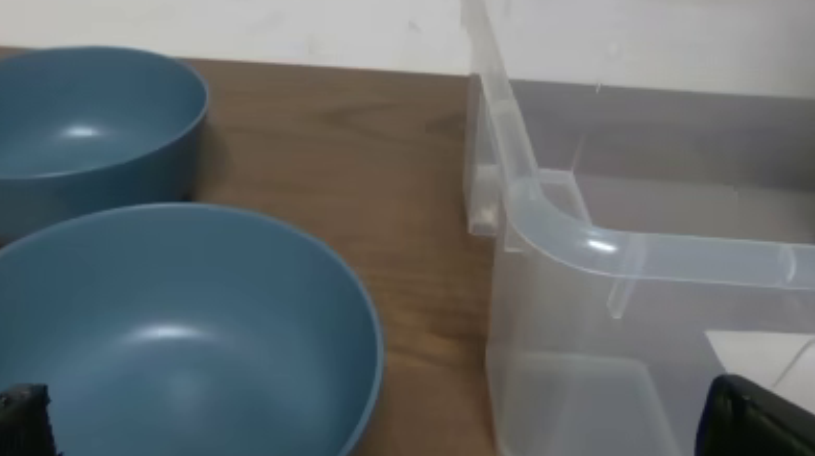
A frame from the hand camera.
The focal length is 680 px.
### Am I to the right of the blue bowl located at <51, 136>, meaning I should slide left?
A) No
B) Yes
B

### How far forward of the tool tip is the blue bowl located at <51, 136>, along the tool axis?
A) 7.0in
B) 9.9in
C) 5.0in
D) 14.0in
D

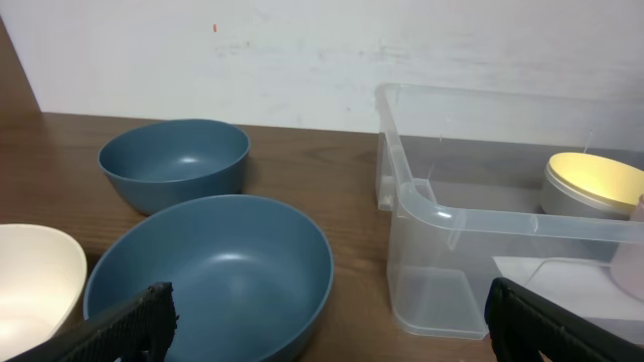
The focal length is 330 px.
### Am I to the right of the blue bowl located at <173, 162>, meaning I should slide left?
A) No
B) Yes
B

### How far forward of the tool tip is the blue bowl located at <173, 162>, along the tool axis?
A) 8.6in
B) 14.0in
B

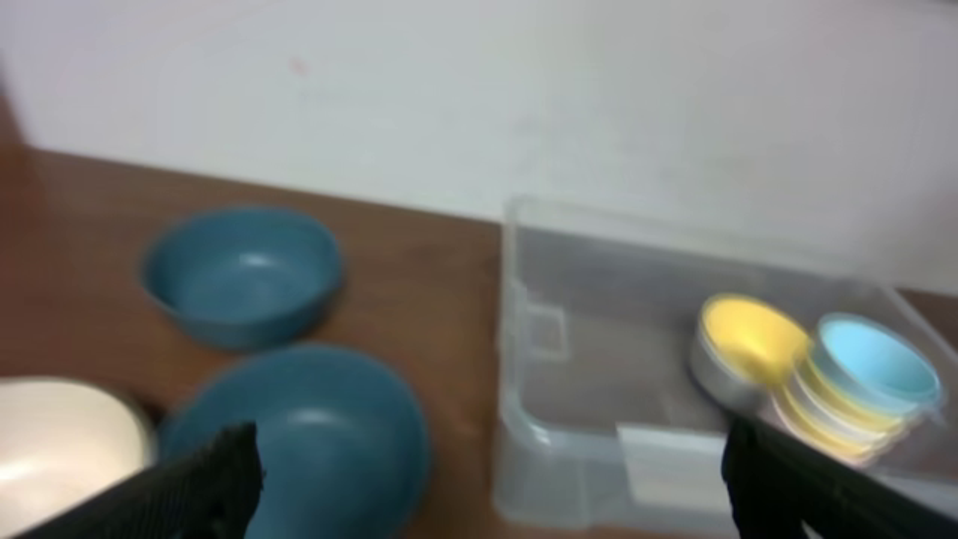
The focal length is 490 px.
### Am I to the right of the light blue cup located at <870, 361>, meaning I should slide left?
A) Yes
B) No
B

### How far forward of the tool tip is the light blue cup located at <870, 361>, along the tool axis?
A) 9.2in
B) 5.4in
A

